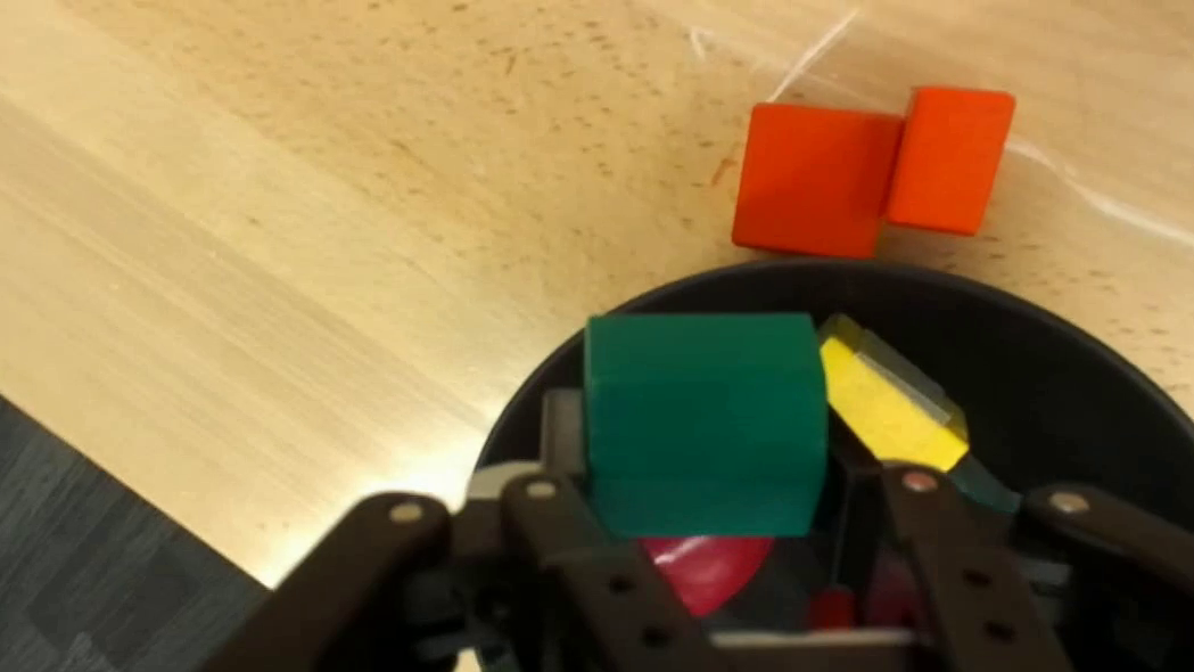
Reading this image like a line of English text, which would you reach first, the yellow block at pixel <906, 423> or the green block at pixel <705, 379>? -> the green block
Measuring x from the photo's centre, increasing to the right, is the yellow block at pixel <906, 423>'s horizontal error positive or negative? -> positive
